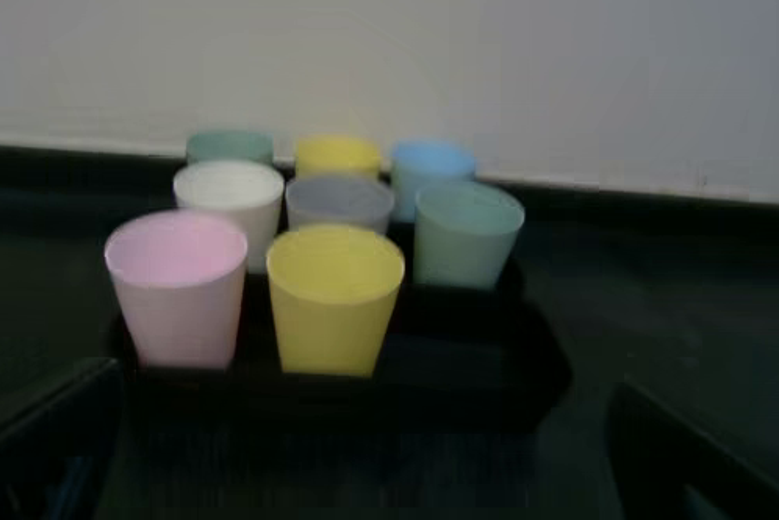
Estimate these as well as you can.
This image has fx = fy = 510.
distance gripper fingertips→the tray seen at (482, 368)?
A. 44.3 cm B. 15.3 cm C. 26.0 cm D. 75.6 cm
C
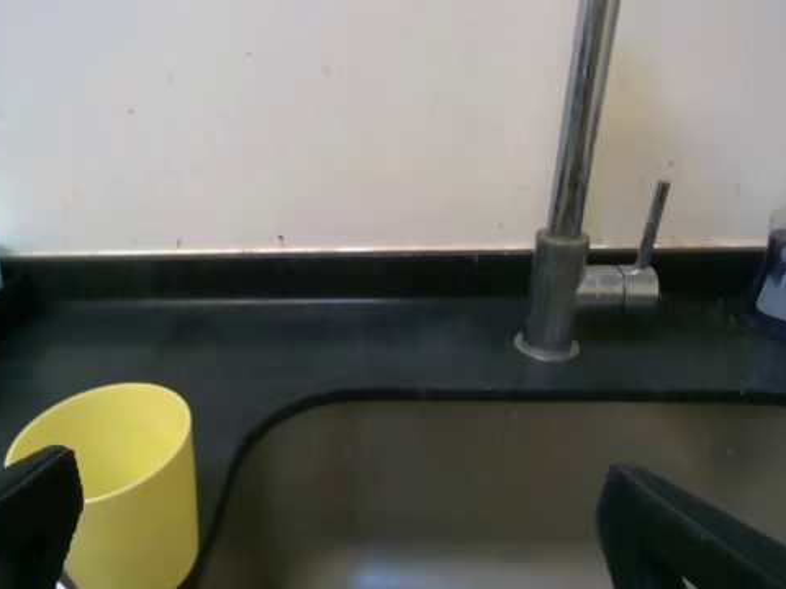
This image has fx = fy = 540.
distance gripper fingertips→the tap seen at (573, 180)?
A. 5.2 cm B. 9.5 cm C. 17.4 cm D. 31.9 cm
D
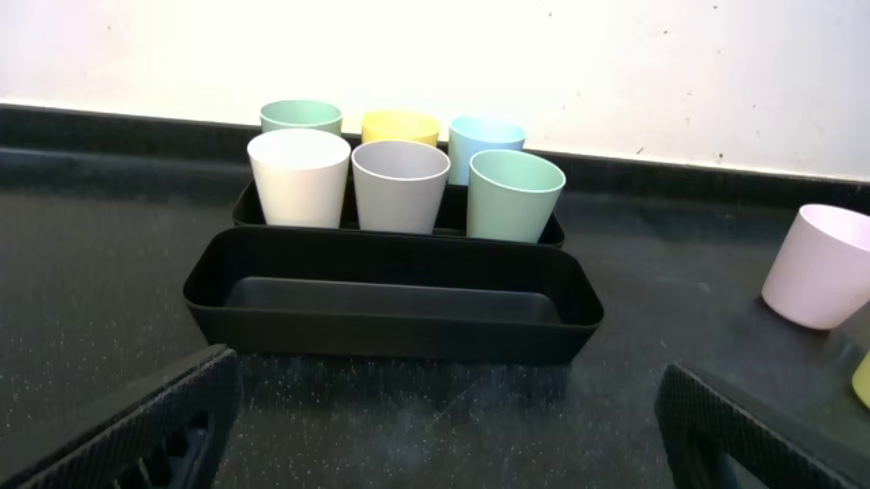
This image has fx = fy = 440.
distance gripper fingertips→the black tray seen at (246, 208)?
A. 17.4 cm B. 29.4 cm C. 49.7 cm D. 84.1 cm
B
